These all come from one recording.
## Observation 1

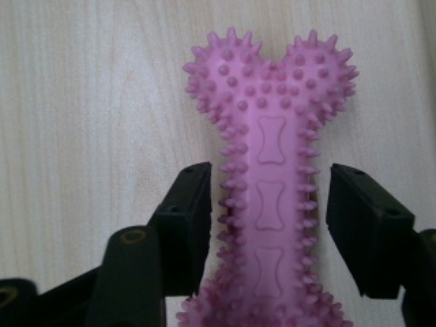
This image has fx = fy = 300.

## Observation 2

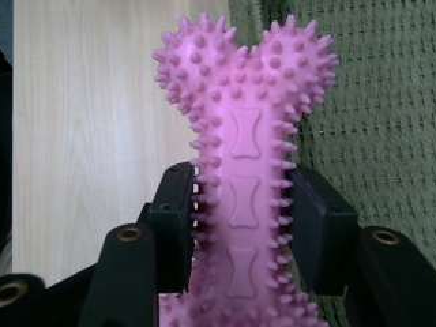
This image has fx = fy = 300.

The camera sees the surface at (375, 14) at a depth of 303 mm.
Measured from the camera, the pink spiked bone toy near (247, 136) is 77 mm away.
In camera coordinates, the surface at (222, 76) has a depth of 78 mm.
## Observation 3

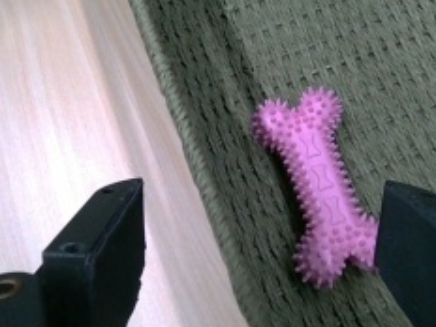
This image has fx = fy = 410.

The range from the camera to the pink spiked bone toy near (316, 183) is 233 mm.
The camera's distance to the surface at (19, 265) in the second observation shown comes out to 270 mm.
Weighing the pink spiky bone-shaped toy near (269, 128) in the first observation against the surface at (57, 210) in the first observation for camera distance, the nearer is the pink spiky bone-shaped toy near (269, 128) in the first observation.
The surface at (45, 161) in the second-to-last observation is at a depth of 290 mm.
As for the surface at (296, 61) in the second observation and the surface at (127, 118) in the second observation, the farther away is the surface at (127, 118) in the second observation.
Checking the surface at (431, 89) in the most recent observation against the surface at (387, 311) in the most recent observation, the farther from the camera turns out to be the surface at (431, 89) in the most recent observation.
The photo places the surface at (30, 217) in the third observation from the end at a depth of 129 mm.
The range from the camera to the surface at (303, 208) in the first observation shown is 76 mm.
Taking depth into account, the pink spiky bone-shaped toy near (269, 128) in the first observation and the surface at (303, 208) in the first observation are 23 mm apart.
